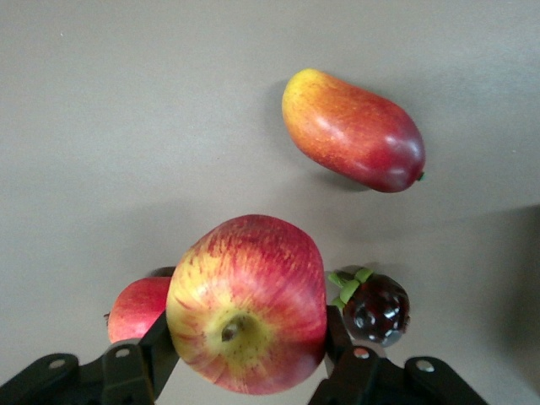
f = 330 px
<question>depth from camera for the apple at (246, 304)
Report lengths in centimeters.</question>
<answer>The camera is 11.9 centimeters from the apple at (246, 304).</answer>
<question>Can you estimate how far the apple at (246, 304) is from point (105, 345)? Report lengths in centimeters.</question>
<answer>My estimate is 32.0 centimeters.</answer>
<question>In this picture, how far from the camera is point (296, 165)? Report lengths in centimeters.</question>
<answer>Approximately 29.1 centimeters.</answer>
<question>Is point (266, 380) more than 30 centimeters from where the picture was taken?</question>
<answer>No.</answer>
